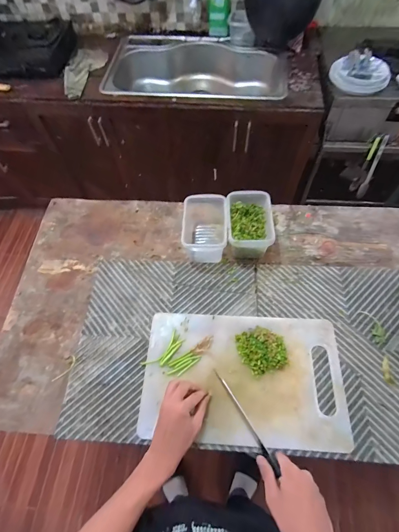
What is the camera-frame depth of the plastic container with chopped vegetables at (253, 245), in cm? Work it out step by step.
Edge pixels: (250, 190), (250, 258)
True size parallel to the image plane ≈ 17.1 cm
Apparent size = 258 - 190 = 68 px
Focal length ≈ 290 px
Depth = focal length · true size / apparent size = 290 · 17.1 / 68 = 72.9 cm
